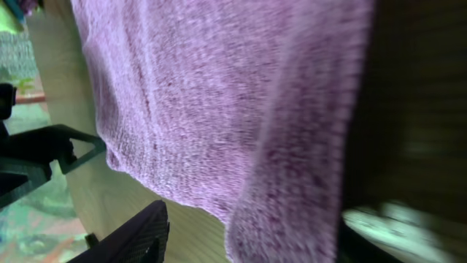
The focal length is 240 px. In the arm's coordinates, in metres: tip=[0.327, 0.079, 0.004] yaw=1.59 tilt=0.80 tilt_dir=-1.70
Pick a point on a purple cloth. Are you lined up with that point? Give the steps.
Purple cloth: pixel (226, 75)
Going straight down, the gripper lands at: (242, 210)
Error right in the image ~ -0.026 m
Error up in the image ~ 0.053 m
Image right, in the arm's axes = (cos(yaw), sin(yaw)) = (cos(1.59), sin(1.59)) = (-0.019, 1.000)
Image up, in the arm's axes = (-sin(yaw), cos(yaw)) = (-1.000, -0.019)
Move = error right * image right + error up * image up = -0.026 * (-0.019, 1.000) + 0.053 * (-1.000, -0.019) = (-0.053, -0.027) m
New position = tip + move = (0.327, 0.079) + (-0.053, -0.027) = (0.274, 0.052) m
Distance to move = sqrt((-0.053)**2 + (-0.027)**2) = 0.059 m
Lined up (within 0.02 m)? 0.059 >= 0.02, so no
